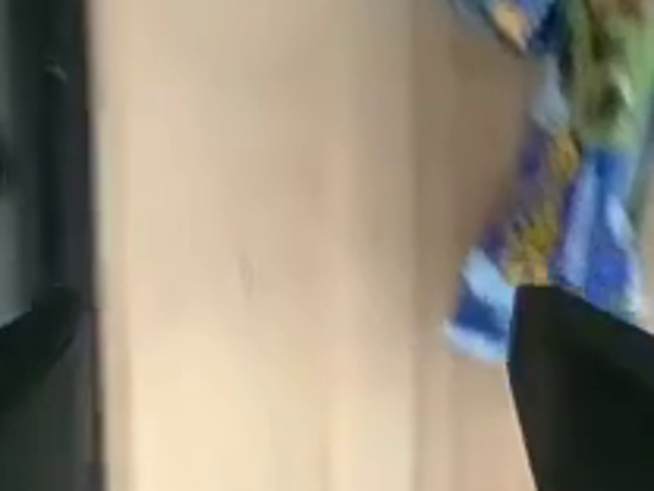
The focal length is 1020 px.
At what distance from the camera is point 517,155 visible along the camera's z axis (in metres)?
0.214

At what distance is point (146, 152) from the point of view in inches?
8.81

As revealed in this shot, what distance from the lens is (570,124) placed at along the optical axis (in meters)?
0.192

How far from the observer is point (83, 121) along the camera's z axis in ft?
0.738

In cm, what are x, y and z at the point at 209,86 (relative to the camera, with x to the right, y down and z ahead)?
(-2.6, -3.5, 22.0)

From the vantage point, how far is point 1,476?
0.073 metres

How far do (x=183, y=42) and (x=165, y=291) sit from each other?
0.181ft

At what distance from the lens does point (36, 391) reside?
0.266 ft

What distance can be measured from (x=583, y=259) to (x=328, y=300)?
5.6cm

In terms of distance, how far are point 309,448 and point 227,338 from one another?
3.0cm

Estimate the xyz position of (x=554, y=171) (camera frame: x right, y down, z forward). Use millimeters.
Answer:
(42, -14, 197)

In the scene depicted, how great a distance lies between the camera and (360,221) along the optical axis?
220 millimetres

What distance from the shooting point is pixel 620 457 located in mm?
87

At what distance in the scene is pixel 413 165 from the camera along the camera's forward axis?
0.217m

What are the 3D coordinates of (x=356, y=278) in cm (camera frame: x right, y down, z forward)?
(0.6, 0.7, 22.2)

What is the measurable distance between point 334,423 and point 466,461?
2.9 cm
